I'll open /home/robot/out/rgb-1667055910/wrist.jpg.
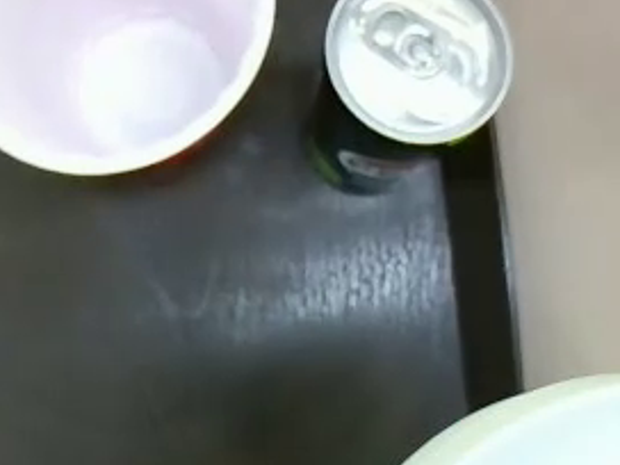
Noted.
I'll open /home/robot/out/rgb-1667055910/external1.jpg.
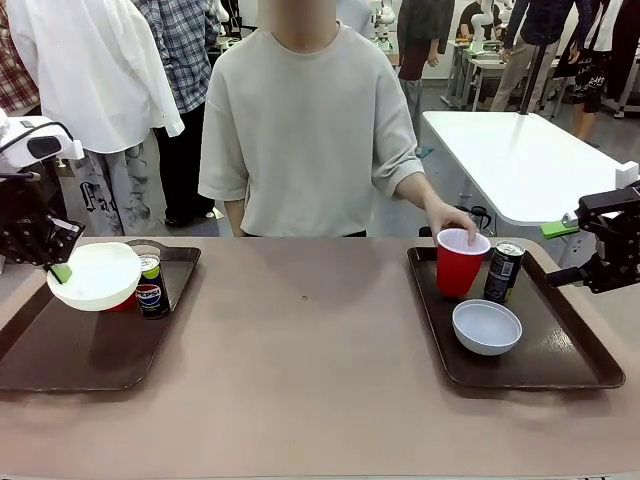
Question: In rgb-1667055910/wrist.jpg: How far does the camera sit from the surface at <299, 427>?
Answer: I'd say 332 millimeters.

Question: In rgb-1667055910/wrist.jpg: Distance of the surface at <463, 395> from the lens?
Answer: I'd estimate 335 millimeters.

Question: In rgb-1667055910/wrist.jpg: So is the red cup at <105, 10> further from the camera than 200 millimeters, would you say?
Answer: Yes

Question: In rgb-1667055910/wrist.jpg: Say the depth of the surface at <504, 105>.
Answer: Somewhere near 345 millimeters.

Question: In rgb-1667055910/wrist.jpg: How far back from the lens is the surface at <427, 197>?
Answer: 339 millimeters.

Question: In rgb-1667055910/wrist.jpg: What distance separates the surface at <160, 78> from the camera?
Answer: 335 millimeters or so.

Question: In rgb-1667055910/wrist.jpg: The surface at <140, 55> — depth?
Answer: 335 millimeters.

